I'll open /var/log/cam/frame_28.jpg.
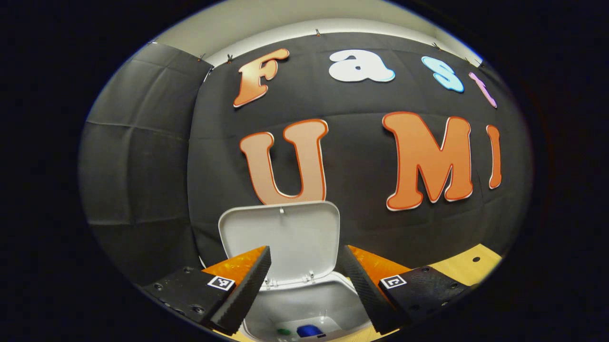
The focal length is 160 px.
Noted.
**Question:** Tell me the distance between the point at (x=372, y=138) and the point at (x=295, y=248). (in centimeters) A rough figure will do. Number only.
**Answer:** 39

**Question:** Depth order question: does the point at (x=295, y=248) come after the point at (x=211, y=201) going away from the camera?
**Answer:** No

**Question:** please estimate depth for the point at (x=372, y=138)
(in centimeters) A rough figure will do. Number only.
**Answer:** 41

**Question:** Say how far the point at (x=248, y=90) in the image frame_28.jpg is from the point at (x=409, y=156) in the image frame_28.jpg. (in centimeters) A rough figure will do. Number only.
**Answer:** 71

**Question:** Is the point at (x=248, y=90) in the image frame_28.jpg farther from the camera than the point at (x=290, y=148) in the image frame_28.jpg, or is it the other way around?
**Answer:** point at (x=248, y=90) in the image frame_28.jpg

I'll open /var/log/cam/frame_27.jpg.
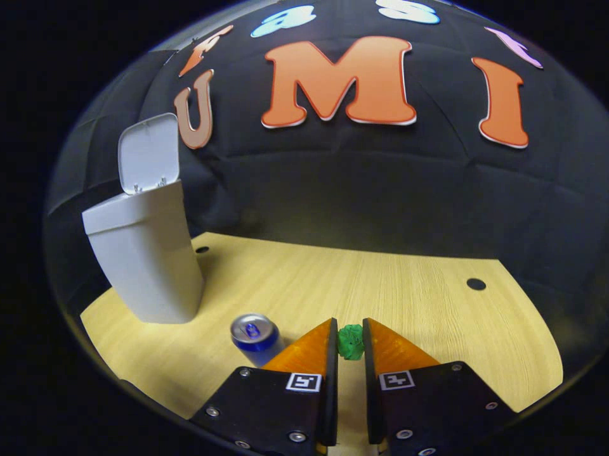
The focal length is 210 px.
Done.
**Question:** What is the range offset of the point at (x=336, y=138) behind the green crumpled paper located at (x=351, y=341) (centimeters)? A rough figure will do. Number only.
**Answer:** 28

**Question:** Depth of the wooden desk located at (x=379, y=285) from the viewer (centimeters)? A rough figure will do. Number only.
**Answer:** 39

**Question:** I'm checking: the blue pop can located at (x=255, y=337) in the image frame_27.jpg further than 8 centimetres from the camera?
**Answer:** Yes

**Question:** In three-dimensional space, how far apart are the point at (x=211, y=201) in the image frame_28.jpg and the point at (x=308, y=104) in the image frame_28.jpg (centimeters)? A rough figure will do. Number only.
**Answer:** 59

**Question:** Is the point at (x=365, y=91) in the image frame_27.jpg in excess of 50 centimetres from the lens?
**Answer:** No

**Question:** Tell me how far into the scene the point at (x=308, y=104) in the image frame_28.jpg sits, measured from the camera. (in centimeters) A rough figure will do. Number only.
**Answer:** 48

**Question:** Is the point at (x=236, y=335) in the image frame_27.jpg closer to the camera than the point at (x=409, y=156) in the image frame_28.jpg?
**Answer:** Yes

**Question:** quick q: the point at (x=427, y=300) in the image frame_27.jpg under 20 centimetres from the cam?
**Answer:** No

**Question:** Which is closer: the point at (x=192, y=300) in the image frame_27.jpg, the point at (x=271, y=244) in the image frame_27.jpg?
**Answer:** point at (x=192, y=300) in the image frame_27.jpg

